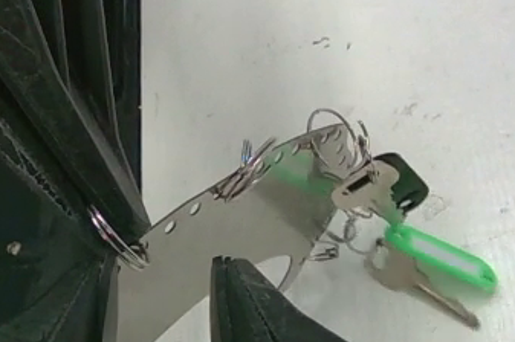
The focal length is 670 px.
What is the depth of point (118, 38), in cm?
41.4
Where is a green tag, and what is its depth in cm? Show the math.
Location: (411, 241)
Edges: (387, 232), (498, 281)
Apparent size = √((498 - 387)² + (281 - 232)²) = 121 px
True size ≈ 4.8 cm
Distance = focal length × true size / apparent size = 670 × 4.8 / 121 = 26.6 cm
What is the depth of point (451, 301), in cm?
27.9
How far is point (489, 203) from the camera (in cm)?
29.0
